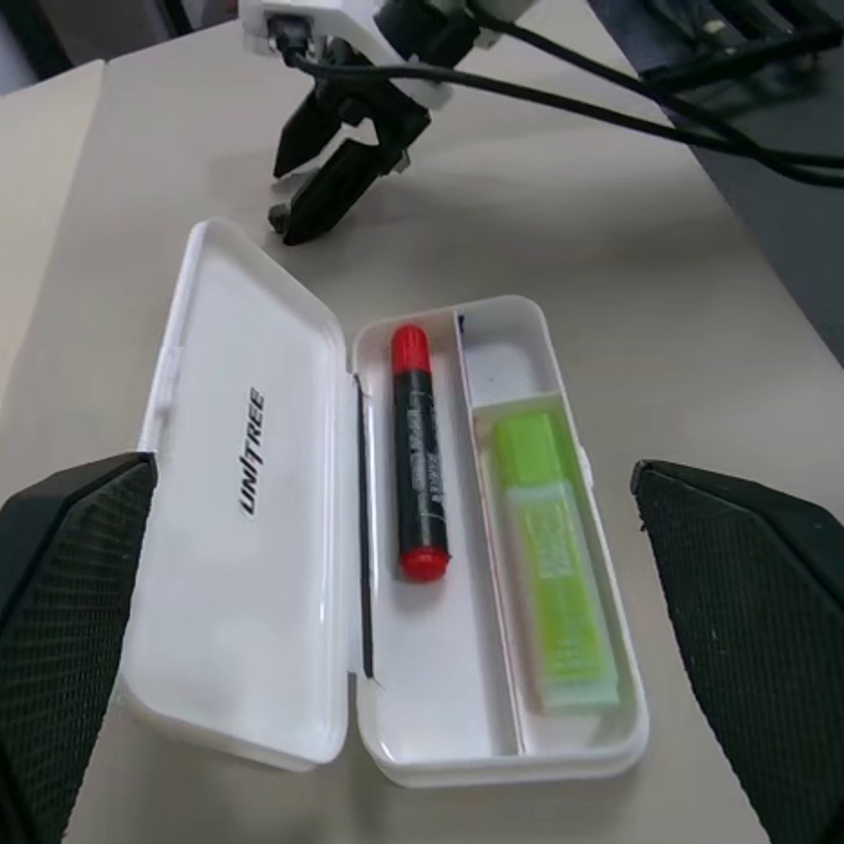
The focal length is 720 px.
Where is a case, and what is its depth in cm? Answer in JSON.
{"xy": [447, 694], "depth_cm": 22.4}
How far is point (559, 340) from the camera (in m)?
0.302
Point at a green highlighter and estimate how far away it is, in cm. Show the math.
Pixel: (572, 658)
Endpoints: (515, 569), (588, 555)
Size in the image = √((588 − 515)² + (569 − 555)²) = 74 px
Actual size ≈ 2.4 cm
Distance = focal length × actual size / size in the image = 720 × 2.4 / 74 = 23.4 cm
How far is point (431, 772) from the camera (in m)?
0.205
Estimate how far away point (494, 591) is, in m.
0.240
